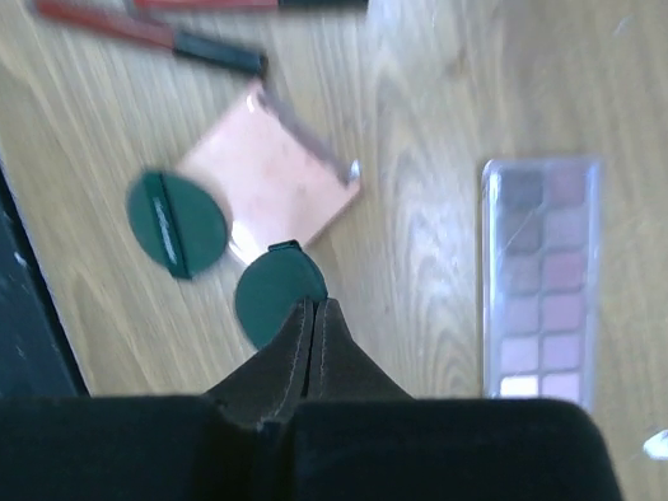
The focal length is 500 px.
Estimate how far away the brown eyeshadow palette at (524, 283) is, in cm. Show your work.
Actual size ≈ 5.5 cm
Edges: (484, 283), (597, 283)
Apparent size = 597 - 484 = 113 px
Distance from the camera = focal length * actual size / apparent size = 500 * 5.5 / 113 = 24.3 cm
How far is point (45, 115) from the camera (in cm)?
23.0
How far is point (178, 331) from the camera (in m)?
0.25
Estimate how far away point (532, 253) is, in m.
0.24
